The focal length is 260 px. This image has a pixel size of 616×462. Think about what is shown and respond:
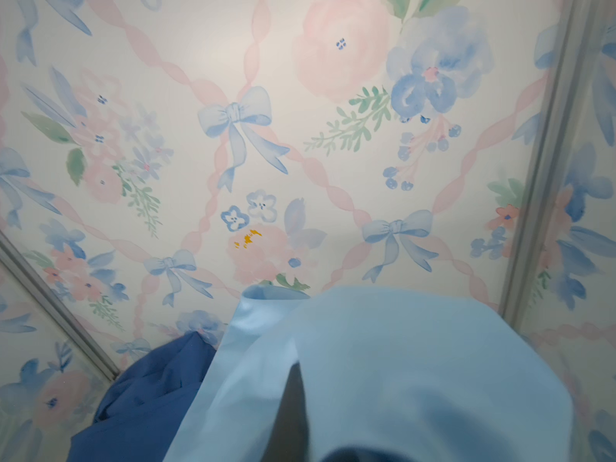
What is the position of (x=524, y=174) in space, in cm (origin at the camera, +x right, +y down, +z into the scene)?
(39.5, -9.6, 46.7)

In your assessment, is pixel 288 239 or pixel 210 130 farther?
pixel 288 239

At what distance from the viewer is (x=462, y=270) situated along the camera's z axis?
57.9 centimetres

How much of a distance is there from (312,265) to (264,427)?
1.767 feet

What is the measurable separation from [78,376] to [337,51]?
1103 millimetres

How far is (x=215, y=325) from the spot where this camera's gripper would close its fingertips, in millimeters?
739

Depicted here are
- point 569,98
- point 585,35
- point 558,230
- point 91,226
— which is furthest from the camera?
point 91,226

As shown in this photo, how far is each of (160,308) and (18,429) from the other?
0.423 metres

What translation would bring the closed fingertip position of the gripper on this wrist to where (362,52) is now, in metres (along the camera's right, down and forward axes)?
(0.088, -0.316, 0.316)

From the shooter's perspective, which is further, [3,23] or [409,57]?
[3,23]

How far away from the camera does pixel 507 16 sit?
0.368 metres

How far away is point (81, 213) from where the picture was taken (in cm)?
61.8

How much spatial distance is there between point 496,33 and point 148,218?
0.731m

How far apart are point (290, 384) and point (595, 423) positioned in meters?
0.631

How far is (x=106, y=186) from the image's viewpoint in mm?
577

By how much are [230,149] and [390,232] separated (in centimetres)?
36.8

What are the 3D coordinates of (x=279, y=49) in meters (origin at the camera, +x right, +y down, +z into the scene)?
(-0.046, -0.277, 0.422)

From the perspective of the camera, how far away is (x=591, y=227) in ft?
1.257

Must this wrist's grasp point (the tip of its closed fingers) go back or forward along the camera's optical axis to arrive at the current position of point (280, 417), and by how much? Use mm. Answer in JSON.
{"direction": "back", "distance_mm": 27}

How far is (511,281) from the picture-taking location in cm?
55.9

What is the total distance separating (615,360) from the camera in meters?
0.369

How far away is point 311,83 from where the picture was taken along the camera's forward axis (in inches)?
17.32

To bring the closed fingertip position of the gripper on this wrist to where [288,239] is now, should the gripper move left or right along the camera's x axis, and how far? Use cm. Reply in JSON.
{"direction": "left", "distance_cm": 4.4}

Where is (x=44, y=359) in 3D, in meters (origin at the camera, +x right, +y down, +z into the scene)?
(-0.738, 0.337, 0.731)

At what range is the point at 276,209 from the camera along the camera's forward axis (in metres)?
0.562

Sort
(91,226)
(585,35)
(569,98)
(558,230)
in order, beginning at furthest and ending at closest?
(91,226), (558,230), (569,98), (585,35)

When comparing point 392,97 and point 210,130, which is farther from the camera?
point 210,130
